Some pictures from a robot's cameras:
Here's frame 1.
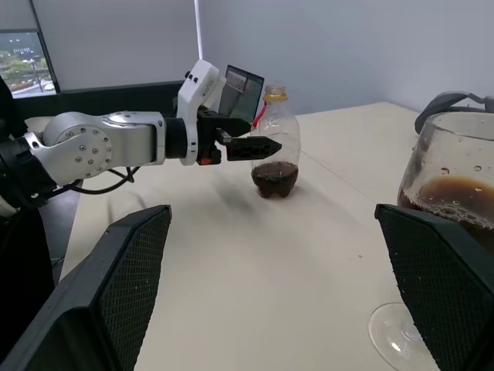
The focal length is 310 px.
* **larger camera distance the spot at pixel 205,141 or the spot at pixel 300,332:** The spot at pixel 205,141
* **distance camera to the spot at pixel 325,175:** 48.2 centimetres
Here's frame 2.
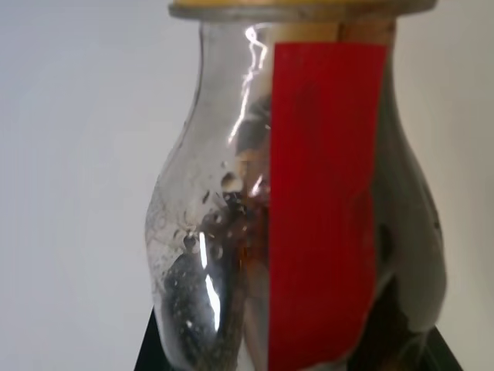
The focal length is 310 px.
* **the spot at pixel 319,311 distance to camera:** 10.4 centimetres
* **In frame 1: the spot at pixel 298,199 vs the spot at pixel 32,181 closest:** The spot at pixel 32,181
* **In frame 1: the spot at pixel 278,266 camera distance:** 32.1 centimetres
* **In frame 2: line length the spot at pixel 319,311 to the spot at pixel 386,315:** 2.3 centimetres
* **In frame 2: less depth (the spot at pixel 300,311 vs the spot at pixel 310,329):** The spot at pixel 310,329
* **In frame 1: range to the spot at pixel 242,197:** 44.0 centimetres
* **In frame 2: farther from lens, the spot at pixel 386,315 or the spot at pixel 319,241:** The spot at pixel 319,241
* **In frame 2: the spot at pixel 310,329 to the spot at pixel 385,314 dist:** 2.2 centimetres
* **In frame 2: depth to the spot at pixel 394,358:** 6.6 centimetres
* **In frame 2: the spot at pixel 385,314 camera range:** 8.8 centimetres
